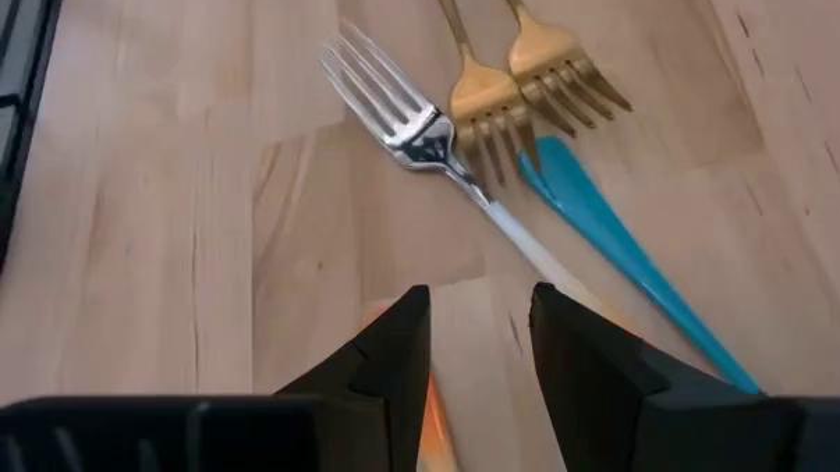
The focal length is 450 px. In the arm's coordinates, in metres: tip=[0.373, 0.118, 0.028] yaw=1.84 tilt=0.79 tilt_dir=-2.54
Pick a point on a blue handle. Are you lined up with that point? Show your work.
Blue handle: pixel (627, 269)
Going straight down, the gripper lands at: (513, 325)
Error right in the image ≈ 0.035 m
Error up in the image ≈ 0.015 m
Image right, in the arm's axes = (cos(yaw), sin(yaw)) = (cos(1.84), sin(1.84)) = (-0.266, 0.964)
Image up, in the arm's axes = (-sin(yaw), cos(yaw)) = (-0.964, -0.266)
Move = error right × image right + error up × image up = 0.035 × (-0.266, 0.964) + 0.015 × (-0.964, -0.266) = (-0.024, 0.030) m
Goal = tip + move = (0.373, 0.118) + (-0.024, 0.030) = (0.349, 0.148) m
Distance to move = √((-0.024)² + 0.030²) = 0.038 m
Lined up (within 0.02 m)? 0.038 ≥ 0.02, so no
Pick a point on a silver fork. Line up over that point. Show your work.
Silver fork: pixel (397, 110)
Going straight down, the gripper lands at: (513, 325)
Error right in the image ≈ -0.041 m
Error up in the image ≈ 0.085 m
Image right, in the arm's axes = (cos(yaw), sin(yaw)) = (cos(1.84), sin(1.84)) = (-0.266, 0.964)
Image up, in the arm's axes = (-sin(yaw), cos(yaw)) = (-0.964, -0.266)
Move = error right × image right + error up × image up = -0.041 × (-0.266, 0.964) + 0.085 × (-0.964, -0.266) = (-0.071, -0.062) m
Goal = tip + move = (0.373, 0.118) + (-0.071, -0.062) = (0.302, 0.056) m
Distance to move = √((-0.071)² + (-0.062)²) = 0.094 m
Lined up before moving (within 0.02 m)? 0.094 ≥ 0.02, so no
